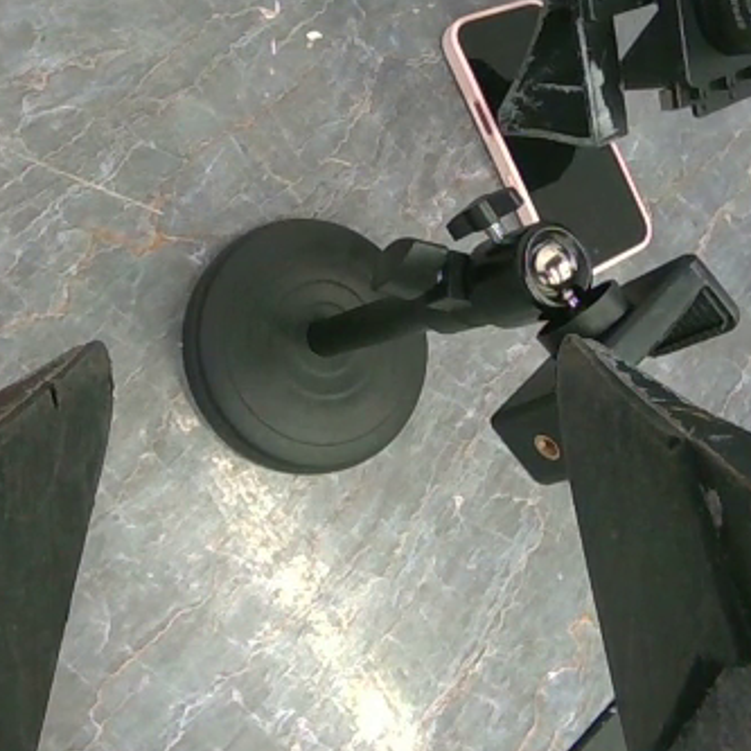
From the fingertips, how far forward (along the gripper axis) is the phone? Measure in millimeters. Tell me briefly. Approximately 246 mm.
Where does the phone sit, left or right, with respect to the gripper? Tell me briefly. Right, judging by the image.
